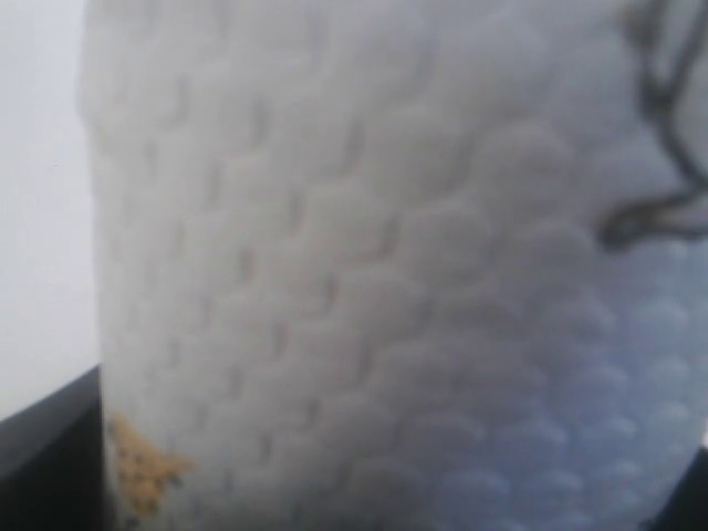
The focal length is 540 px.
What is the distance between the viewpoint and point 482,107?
48 millimetres

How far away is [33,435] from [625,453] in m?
0.068

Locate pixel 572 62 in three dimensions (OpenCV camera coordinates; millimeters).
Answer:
(19, -15, 47)

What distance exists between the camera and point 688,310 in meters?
0.057

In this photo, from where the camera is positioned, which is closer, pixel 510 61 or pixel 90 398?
pixel 510 61

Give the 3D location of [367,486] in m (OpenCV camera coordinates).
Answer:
(0.002, 0.027, 0.060)

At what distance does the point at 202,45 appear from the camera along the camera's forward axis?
0.167 feet

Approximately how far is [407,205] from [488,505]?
30 millimetres

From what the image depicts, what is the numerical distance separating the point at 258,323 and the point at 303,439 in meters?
0.014

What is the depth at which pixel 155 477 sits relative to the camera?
0.218 ft

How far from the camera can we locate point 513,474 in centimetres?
6.2

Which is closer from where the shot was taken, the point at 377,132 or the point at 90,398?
the point at 377,132

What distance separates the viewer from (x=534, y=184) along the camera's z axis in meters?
0.050

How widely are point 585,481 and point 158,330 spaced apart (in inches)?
1.95

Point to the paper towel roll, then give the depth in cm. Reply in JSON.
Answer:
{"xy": [365, 253], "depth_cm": 5.4}

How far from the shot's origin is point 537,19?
0.047m

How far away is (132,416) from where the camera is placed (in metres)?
0.067
